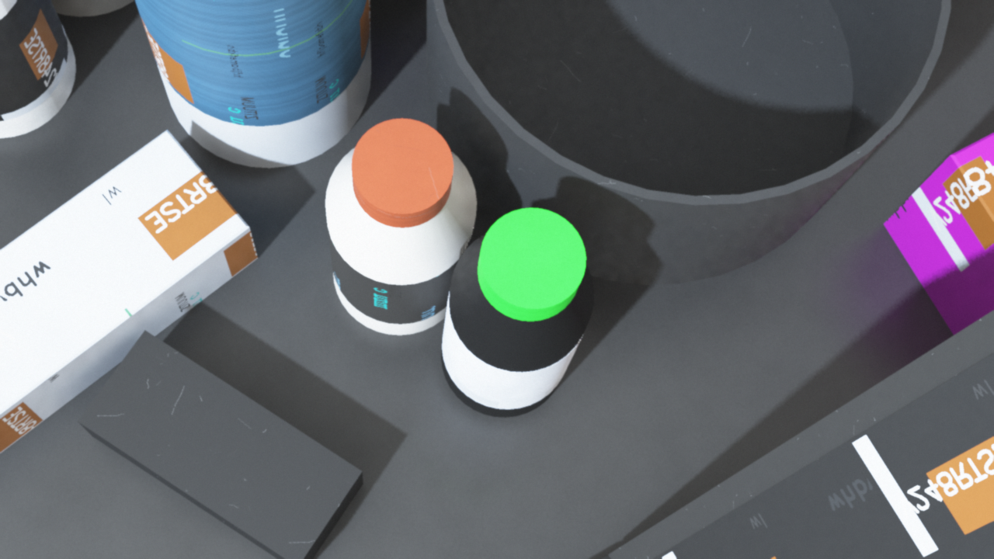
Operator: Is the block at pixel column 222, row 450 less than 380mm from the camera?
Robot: No.
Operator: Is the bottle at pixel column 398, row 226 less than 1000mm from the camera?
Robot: Yes.
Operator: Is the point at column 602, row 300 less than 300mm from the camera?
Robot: No.
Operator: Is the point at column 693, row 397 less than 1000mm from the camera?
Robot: Yes.
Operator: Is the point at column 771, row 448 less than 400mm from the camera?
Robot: No.
